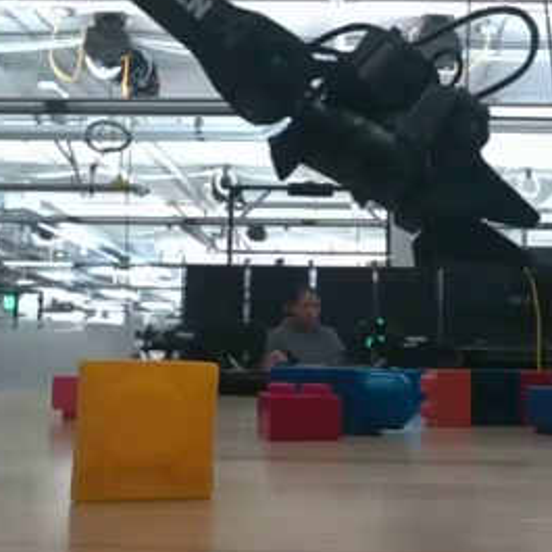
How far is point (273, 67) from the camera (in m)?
0.498
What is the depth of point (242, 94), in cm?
52.4
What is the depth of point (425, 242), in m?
0.541
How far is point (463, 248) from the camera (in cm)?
52.2
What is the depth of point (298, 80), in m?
0.504
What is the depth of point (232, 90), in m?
0.530
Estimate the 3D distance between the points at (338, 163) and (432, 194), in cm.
9.7
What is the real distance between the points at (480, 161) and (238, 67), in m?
0.189
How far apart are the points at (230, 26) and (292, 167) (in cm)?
11.7
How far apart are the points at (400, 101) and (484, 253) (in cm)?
14.5
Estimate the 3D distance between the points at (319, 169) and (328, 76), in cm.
7.1
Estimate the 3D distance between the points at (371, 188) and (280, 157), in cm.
8.1
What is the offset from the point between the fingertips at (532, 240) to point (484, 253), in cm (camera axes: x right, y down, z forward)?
-2.6, 0.7, 3.8
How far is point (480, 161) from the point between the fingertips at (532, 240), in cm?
6.8
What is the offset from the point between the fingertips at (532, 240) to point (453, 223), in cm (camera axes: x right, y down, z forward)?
-4.6, -1.8, 6.3
